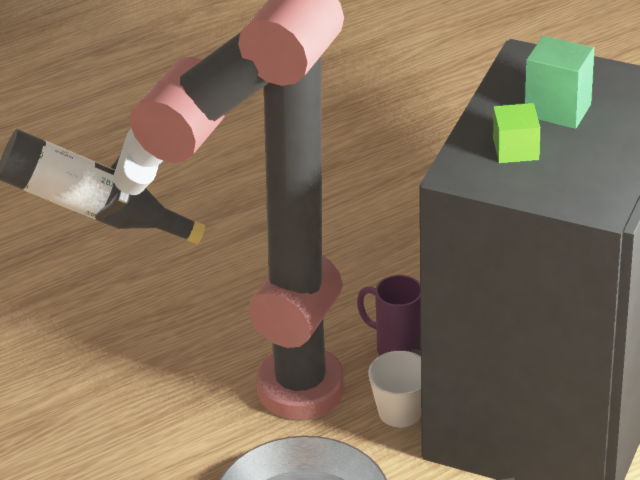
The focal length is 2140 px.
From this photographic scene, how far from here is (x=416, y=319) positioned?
308.3 cm

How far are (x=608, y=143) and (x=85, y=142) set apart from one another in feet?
3.721

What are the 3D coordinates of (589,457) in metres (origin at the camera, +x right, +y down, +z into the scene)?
(0.359, 0.289, 2.843)

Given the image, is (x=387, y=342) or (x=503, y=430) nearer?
(x=503, y=430)

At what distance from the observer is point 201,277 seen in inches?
129.49

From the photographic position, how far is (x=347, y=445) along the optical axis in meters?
2.942

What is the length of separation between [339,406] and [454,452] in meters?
0.206

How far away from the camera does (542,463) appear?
2887mm

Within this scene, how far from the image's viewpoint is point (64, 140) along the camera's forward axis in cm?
356.6

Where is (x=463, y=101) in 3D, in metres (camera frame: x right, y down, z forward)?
(0.242, -0.234, 3.608)

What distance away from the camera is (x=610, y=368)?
8.946 ft

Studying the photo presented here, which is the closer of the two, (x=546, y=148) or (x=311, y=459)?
(x=546, y=148)

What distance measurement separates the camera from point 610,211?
102.91 inches

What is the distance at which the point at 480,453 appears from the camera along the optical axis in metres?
2.924

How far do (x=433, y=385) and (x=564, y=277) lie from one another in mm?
303

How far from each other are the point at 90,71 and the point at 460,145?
1158 mm

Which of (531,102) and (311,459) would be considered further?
(311,459)
